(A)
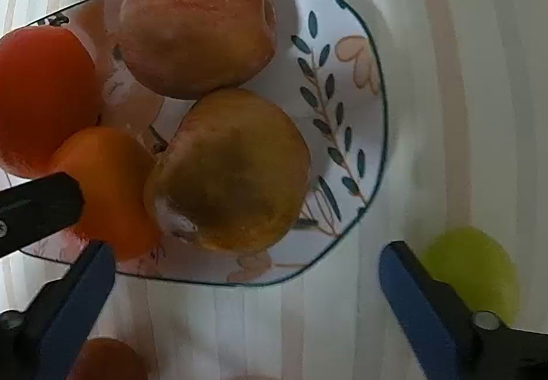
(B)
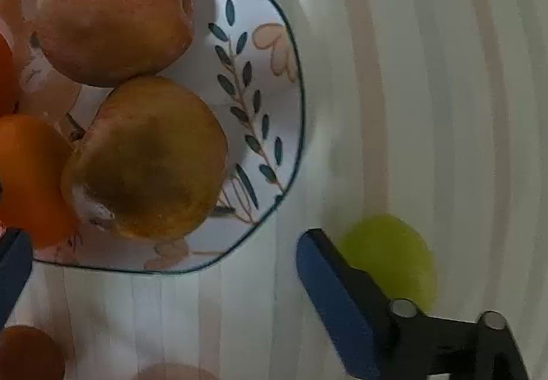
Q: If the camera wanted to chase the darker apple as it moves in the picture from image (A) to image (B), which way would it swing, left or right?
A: Left.
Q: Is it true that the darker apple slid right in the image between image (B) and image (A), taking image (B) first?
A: Yes.
